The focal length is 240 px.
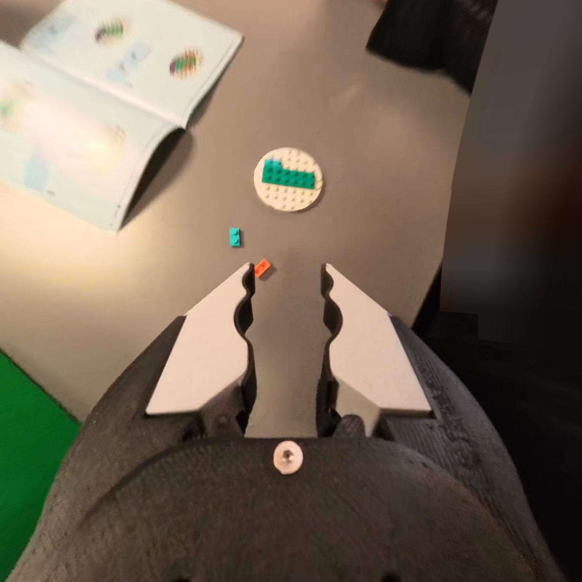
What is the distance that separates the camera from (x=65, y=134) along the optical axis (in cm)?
20.2

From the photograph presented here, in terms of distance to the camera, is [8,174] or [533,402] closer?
[533,402]

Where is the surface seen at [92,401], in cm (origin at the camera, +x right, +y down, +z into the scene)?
(-14.9, 8.3, 18.4)

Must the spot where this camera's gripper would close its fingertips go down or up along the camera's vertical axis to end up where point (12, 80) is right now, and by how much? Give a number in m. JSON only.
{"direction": "up", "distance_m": 0.158}

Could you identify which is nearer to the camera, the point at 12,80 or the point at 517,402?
the point at 517,402

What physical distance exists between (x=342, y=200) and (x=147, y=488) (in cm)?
23.8

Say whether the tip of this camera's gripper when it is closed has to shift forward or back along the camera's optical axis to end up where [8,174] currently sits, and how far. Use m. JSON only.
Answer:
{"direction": "forward", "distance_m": 0.054}

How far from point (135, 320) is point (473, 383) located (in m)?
0.271

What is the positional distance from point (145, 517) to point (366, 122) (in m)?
0.316

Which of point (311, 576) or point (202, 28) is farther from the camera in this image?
point (202, 28)

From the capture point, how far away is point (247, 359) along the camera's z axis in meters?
0.076

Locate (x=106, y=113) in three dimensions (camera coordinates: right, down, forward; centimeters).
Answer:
(-15.6, -15.1, 20.7)

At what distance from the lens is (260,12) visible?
266 millimetres

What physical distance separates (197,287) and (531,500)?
0.892ft

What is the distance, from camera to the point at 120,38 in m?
0.242

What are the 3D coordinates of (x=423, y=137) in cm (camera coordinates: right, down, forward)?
(13.8, -16.0, 25.5)

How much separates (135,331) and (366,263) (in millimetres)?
205

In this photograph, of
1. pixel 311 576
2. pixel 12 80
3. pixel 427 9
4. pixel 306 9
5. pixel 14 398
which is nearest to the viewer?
pixel 311 576

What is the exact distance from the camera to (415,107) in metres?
0.261

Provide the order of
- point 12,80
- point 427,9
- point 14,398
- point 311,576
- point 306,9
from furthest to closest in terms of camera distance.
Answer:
1. point 306,9
2. point 427,9
3. point 12,80
4. point 14,398
5. point 311,576

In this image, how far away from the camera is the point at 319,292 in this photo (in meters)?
0.215

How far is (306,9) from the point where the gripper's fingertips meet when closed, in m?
0.323

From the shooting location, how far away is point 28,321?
0.625 ft

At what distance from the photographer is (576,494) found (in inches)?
5.50

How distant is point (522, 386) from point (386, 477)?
0.629 feet

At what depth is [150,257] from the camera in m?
0.208

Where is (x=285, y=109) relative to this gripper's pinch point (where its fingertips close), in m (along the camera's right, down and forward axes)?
(-0.005, -0.168, 0.095)
